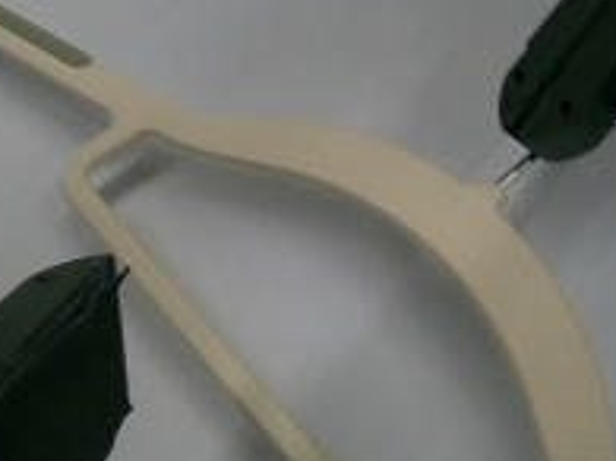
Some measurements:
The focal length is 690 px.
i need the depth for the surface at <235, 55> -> 217 millimeters.
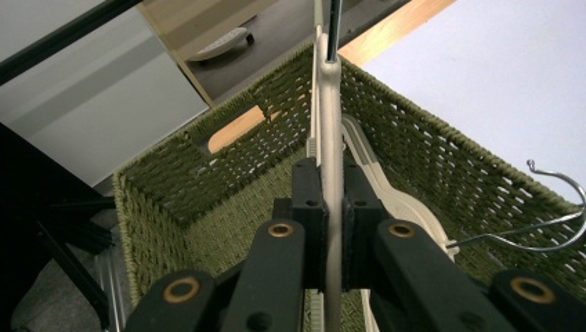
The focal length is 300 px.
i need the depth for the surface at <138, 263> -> 235 millimeters.
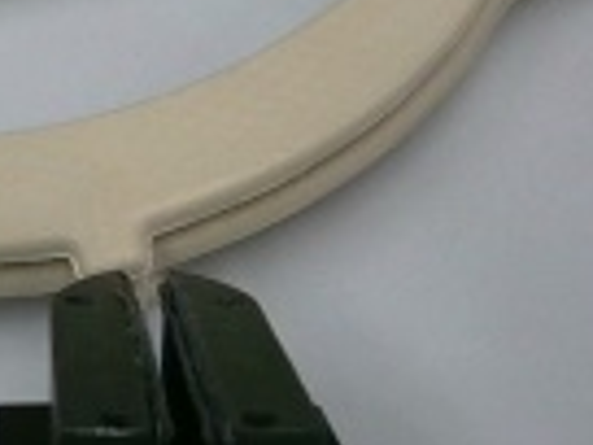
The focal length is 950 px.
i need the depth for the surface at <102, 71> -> 145 millimeters.
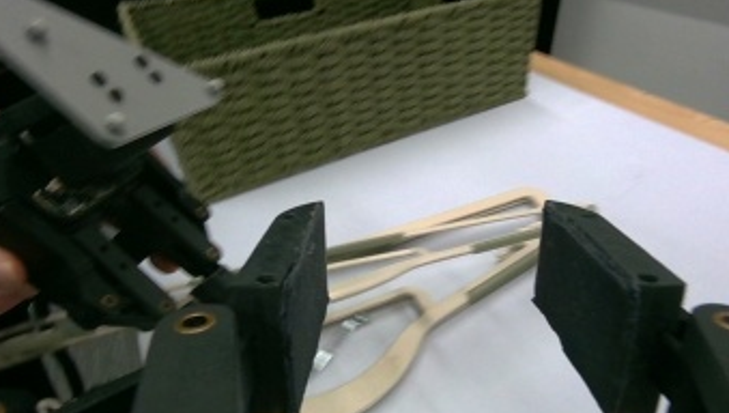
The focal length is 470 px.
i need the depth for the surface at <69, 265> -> 178 millimeters.
